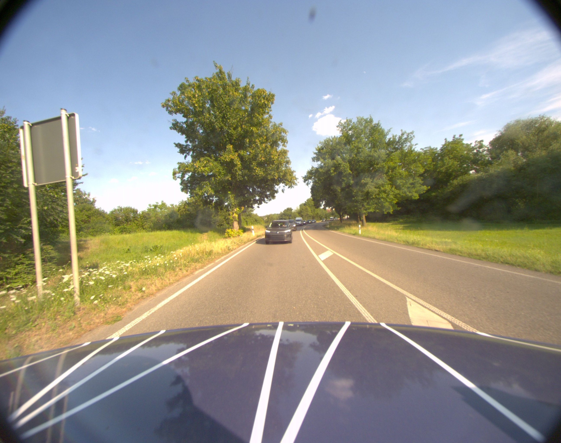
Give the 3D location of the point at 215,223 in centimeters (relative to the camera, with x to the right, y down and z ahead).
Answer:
(-1249, 5, 3716)

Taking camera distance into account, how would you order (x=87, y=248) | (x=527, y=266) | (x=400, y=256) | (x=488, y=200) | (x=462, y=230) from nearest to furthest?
1. (x=527, y=266)
2. (x=400, y=256)
3. (x=87, y=248)
4. (x=462, y=230)
5. (x=488, y=200)

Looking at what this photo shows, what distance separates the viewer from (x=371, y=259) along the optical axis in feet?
26.1

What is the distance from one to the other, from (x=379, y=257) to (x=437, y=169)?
155 feet

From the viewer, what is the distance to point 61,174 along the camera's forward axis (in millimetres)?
3590

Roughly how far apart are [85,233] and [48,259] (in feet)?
65.6

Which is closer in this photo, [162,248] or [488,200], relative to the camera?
[162,248]

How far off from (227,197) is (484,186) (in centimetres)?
3779

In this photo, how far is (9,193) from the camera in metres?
4.41

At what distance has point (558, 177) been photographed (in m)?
24.5

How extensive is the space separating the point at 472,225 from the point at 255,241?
100 feet

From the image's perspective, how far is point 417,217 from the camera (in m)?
46.8

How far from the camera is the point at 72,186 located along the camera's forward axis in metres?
3.65

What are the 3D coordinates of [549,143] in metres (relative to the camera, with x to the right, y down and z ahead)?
(43.53, -12.94, 31.96)

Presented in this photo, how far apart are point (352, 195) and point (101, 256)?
28867 millimetres

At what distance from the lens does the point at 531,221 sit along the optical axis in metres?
23.9

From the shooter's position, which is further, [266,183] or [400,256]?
[266,183]

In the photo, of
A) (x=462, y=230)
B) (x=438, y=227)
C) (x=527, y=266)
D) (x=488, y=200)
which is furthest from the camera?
(x=488, y=200)

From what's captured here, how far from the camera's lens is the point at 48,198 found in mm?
6600

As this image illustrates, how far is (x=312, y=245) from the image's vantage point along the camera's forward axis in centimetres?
1300

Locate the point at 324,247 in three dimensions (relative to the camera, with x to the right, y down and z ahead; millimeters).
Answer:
(2504, 1410, 11631)

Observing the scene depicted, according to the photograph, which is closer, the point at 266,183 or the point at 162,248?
the point at 162,248

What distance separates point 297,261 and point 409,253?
17.6ft
